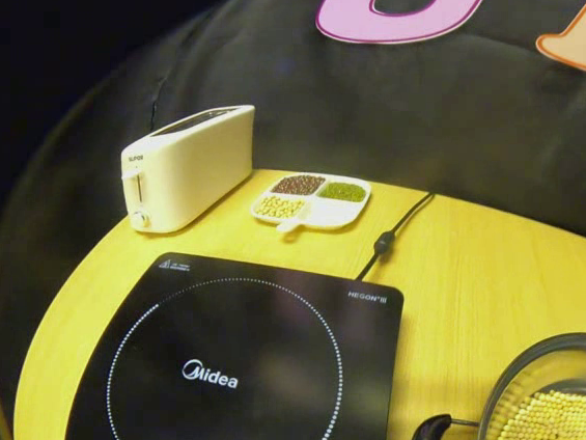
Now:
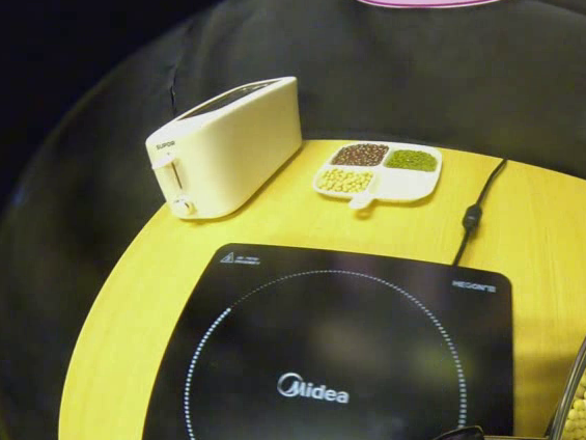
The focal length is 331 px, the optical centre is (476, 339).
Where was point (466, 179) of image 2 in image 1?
[389, 210]
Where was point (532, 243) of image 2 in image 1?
[443, 269]
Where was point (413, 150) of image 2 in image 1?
[346, 183]
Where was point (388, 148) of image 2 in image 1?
[324, 180]
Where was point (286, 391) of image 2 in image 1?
[188, 374]
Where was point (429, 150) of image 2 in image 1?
[361, 184]
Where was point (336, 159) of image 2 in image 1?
[276, 187]
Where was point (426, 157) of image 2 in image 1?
[357, 189]
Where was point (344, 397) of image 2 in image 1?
[234, 383]
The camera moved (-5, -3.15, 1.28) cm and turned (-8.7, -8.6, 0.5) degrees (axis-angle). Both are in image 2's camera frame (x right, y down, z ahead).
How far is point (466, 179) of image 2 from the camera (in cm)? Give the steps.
In image 1: (389, 210)
Lens distortion: too large to triangulate
Estimated depth: about 40.6 cm
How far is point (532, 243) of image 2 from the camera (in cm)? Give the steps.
In image 1: (443, 269)
Lens distortion: too large to triangulate
Estimated depth: about 36.8 cm
